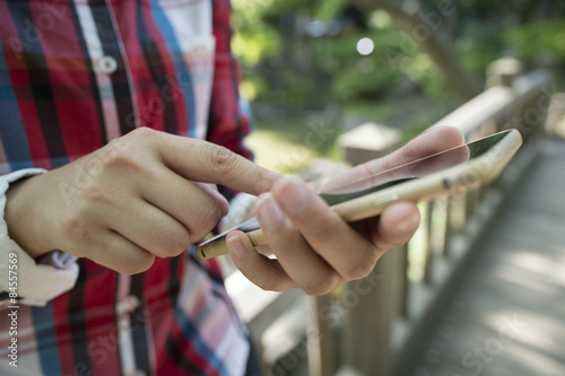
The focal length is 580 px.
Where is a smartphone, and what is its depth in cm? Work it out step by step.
Position in the image: (400, 183)
Opposite edges: (197, 248), (520, 145)
Span in the image = sqrt((520 - 197)**2 + (248 - 145)**2) = 339 px
Physical span ~ 13.4 cm
Depth = focal length * physical span / span in the image = 580 * 13.4 / 339 = 22.9 cm
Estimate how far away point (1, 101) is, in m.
0.297
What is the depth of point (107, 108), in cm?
33.1
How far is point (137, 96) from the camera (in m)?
0.343
